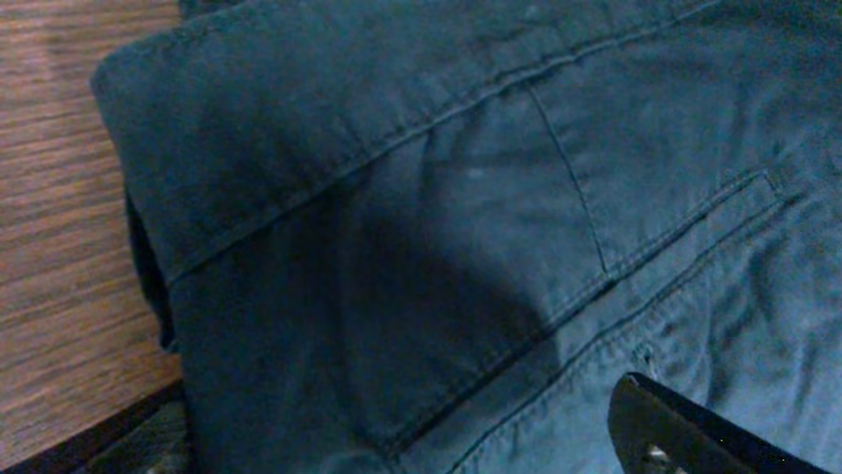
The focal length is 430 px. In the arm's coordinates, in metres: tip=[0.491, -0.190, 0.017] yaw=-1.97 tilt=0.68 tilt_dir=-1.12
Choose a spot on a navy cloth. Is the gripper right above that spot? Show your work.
Navy cloth: at (487, 199)
Going straight down, the gripper lands at: (416, 392)
Gap right in the image ~ 0.019 m
Gap up in the image ~ 0.044 m
Image right, in the arm's axes = (cos(yaw), sin(yaw)) = (cos(-1.97), sin(-1.97)) = (-0.389, -0.921)
Image up, in the arm's axes = (-sin(yaw), cos(yaw)) = (0.921, -0.389)
Move = gap right * image right + gap up * image up = 0.019 * (-0.389, -0.921) + 0.044 * (0.921, -0.389) = (0.033, -0.035) m
New position = tip + move = (0.491, -0.190) + (0.033, -0.035) = (0.524, -0.225) m
Distance to move = sqrt(0.033**2 + (-0.035)**2) = 0.048 m
Lined up (within 0.02 m)? 0.048 >= 0.02, so no
